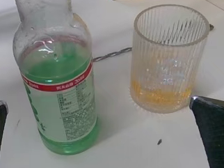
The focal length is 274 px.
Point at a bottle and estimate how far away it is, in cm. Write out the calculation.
Pixel: (58, 56)
Edge pixels: (12, 45), (90, 35)
Apparent size = sqrt((90 - 12)^2 + (45 - 35)^2) = 79 px
Actual size: about 5.7 cm
Distance = focal length * actual size / apparent size = 274 * 5.7 / 79 = 19.8 cm
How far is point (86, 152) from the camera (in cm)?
27.0
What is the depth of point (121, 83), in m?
0.330
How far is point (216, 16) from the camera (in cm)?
40.3
